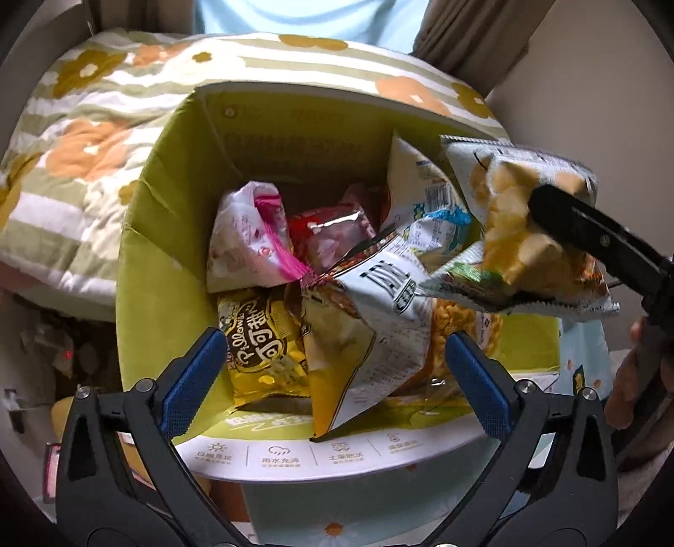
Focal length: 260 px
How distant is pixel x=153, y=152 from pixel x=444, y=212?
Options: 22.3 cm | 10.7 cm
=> 22.3 cm
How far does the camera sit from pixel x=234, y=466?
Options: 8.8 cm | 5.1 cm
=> 8.8 cm
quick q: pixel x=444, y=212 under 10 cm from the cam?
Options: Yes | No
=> No
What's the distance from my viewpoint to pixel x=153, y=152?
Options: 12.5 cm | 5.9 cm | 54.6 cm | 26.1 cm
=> 12.5 cm
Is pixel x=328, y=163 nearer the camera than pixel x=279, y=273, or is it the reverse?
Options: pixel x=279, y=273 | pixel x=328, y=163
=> pixel x=279, y=273
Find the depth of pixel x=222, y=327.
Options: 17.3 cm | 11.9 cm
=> 17.3 cm
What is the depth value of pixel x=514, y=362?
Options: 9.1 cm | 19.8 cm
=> 19.8 cm
